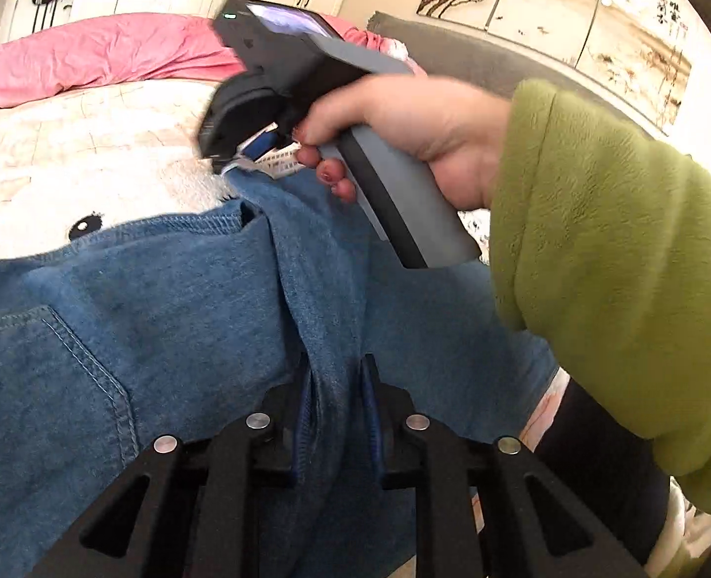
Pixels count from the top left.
**How far is pixel (374, 135) from where the picture was taken?**
~5.0 inches.

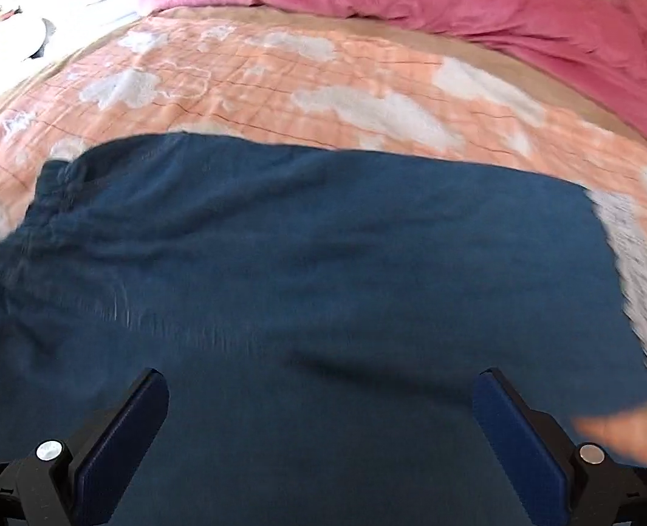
**How far is pixel (147, 220) from where the picture was taken?**
~8.6 inches.

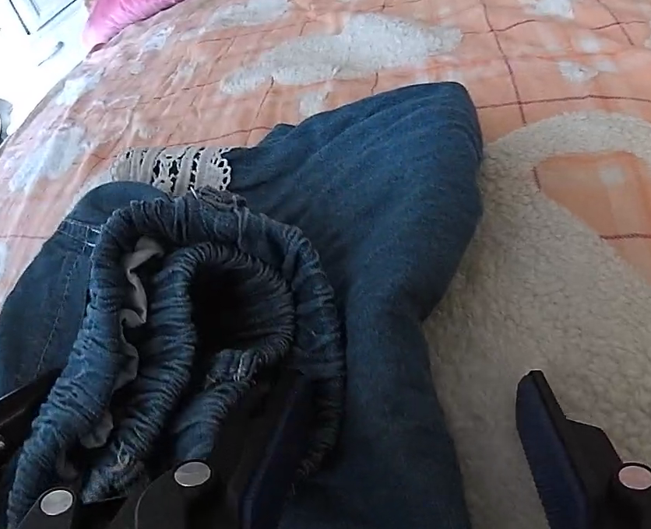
**How far is pixel (182, 144) from where the picture was taken?**
~11.6 inches.

